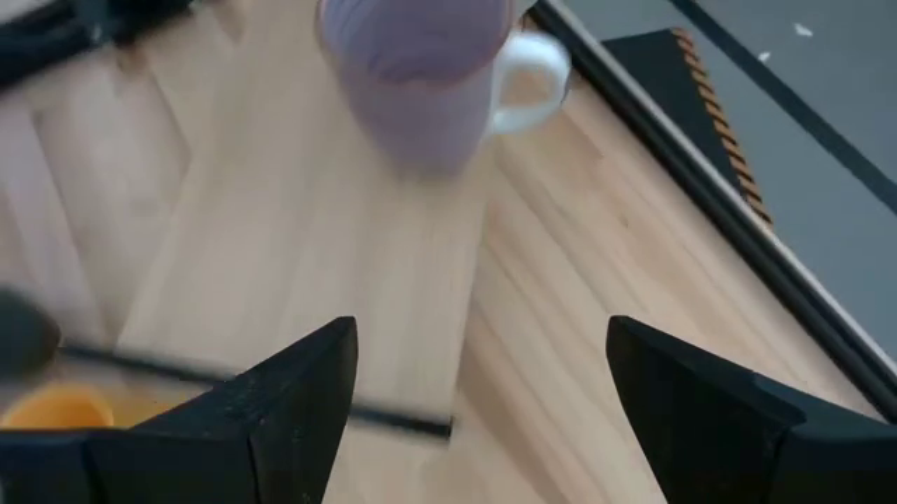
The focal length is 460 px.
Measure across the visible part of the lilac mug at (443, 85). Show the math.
Physical size ~ 10.6 cm
Endpoints: (341, 85), (566, 85)
Size in the image = 566 - 341 = 225 px
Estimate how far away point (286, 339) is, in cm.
25.7
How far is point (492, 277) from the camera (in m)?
0.42
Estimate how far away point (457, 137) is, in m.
0.23
